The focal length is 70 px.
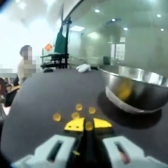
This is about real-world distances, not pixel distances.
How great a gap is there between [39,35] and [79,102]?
345.9 centimetres

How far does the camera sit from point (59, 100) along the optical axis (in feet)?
0.62

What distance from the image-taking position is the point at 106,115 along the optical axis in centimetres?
13.6

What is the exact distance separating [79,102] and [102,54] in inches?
28.46

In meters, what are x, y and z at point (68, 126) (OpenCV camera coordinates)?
(-0.019, 0.051, 0.076)

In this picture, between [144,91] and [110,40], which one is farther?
[110,40]

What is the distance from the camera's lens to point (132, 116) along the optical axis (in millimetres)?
122

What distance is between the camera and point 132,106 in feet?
0.30

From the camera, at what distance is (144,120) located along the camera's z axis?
10.2 cm

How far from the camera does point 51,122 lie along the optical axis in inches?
4.52

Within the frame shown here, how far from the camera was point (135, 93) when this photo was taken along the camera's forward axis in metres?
0.08

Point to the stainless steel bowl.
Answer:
[138,89]

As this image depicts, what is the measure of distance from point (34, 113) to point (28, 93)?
12.7 centimetres

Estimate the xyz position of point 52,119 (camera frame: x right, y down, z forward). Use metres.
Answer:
(-0.062, 0.068, 0.123)

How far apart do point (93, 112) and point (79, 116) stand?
0.03 metres

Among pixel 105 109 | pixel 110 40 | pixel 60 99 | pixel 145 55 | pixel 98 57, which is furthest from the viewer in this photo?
pixel 98 57

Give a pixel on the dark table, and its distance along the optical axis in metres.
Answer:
[43, 94], 0.212 metres

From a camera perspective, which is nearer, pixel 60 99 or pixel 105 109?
pixel 105 109

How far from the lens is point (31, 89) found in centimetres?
24.0
